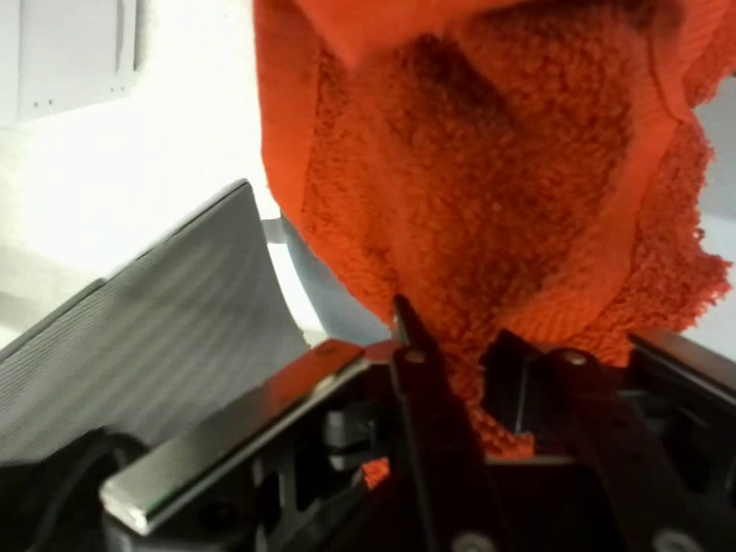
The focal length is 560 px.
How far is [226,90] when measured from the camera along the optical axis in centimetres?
105.2

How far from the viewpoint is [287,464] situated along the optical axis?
4.11 inches

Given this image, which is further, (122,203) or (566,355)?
(122,203)

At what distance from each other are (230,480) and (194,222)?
0.289 metres

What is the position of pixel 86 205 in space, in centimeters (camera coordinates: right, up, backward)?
(-61.3, 15.4, -119.7)

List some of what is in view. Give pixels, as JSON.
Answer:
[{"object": "towel", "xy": [482, 177]}]

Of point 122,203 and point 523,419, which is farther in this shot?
point 122,203

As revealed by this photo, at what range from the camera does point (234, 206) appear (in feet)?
1.304

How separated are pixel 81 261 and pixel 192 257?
1.048m

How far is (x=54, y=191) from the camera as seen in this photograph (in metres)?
1.195

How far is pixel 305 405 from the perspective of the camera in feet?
0.359

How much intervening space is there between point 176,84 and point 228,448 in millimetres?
1095

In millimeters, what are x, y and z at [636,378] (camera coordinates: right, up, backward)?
(59, -23, -127)

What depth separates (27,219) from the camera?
48.77 inches

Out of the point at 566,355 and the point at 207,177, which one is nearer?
the point at 566,355

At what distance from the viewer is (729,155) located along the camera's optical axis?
45.8 centimetres

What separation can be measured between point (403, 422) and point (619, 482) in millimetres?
34

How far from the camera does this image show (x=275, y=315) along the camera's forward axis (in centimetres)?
52.0
